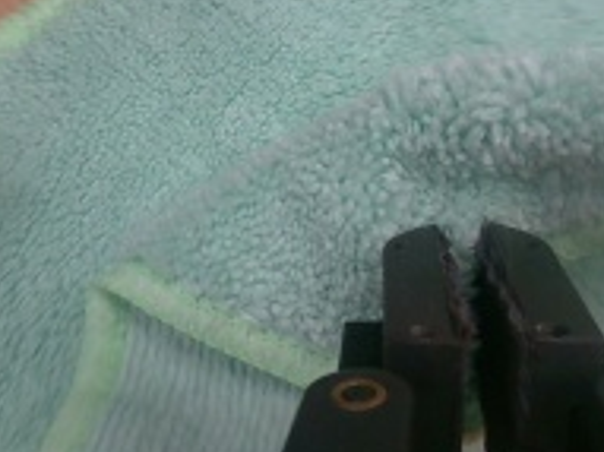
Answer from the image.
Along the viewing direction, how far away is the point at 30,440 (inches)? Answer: 4.4 inches
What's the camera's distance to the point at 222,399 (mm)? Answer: 108 millimeters
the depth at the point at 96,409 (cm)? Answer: 11.1 centimeters
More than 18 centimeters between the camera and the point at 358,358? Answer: No
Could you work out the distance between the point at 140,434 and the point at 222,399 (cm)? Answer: 1.3 centimeters
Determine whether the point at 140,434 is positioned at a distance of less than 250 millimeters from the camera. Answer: Yes
